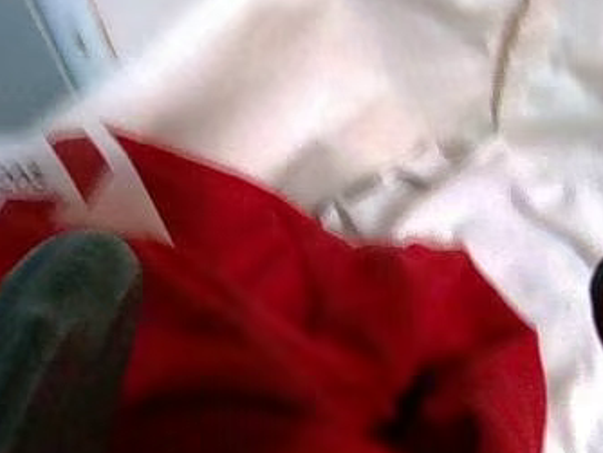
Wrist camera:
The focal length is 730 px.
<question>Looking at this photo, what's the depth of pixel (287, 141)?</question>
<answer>0.241m</answer>
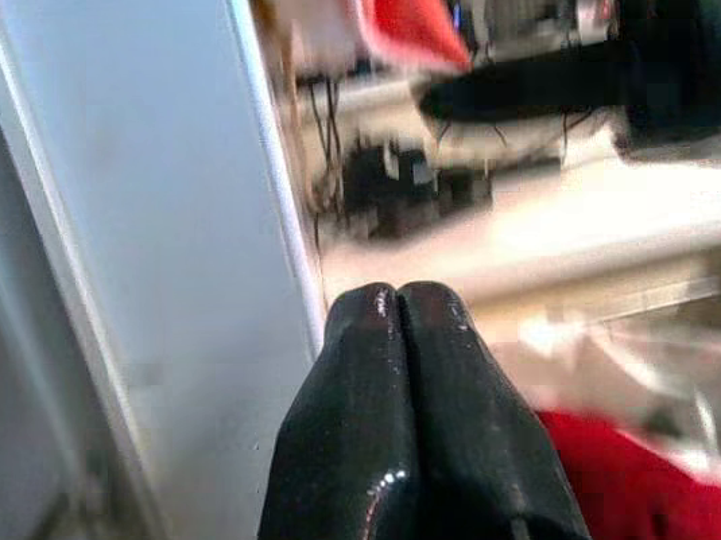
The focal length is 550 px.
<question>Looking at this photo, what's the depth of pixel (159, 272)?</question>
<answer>0.320m</answer>
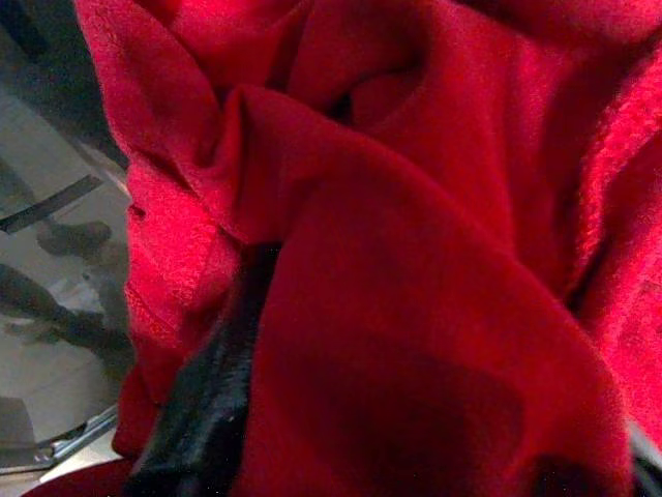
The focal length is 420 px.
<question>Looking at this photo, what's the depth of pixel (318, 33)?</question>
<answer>0.075m</answer>
